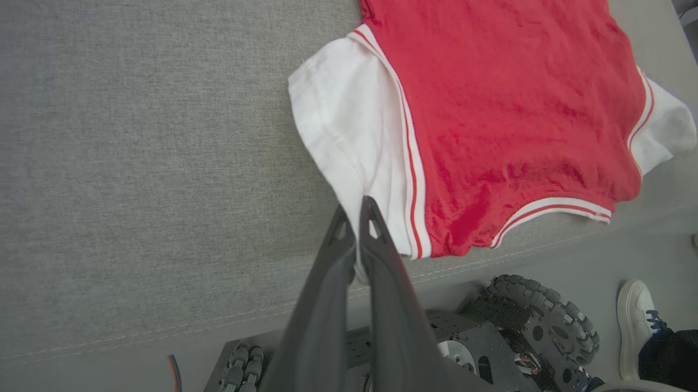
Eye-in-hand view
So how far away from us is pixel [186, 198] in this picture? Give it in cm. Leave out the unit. 14.8
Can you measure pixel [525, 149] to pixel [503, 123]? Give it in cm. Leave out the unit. 2.8
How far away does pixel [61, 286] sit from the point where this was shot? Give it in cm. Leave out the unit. 13.1
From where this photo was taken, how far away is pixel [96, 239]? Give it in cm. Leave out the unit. 13.5
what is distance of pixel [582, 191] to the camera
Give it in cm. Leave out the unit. 24.4
